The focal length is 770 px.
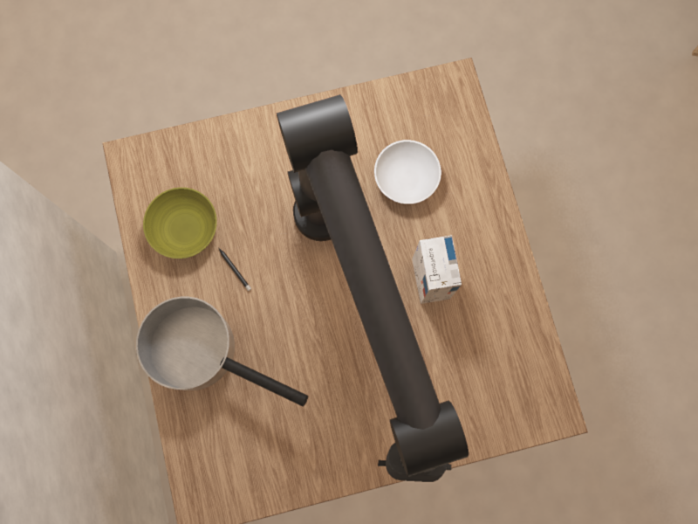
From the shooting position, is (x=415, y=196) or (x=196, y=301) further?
(x=415, y=196)

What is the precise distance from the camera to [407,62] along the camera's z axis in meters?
2.535

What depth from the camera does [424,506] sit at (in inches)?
88.18

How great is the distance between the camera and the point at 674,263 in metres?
2.399

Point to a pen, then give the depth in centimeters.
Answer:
[235, 270], 152.7 centimeters

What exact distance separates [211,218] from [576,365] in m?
1.308

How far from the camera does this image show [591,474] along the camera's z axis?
226.2 centimetres

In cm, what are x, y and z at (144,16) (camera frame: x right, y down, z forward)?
(-67.9, -81.5, 256.2)

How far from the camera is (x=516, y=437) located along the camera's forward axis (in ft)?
4.830

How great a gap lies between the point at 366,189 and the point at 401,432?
61.8 centimetres

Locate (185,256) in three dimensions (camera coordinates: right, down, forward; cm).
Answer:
(-31.8, -1.1, 150.3)

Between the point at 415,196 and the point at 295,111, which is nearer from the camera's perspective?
the point at 295,111

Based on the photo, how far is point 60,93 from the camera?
2.501 metres

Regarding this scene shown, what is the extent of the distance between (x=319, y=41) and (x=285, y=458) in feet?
5.072

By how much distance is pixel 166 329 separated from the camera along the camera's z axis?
1506mm

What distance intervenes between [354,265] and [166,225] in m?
0.615

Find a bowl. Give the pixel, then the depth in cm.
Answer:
(407, 171), 157.9 cm

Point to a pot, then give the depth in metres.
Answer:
(195, 349), 1.498 metres

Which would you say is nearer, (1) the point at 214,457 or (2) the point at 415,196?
(1) the point at 214,457

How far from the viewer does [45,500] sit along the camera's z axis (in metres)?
1.390
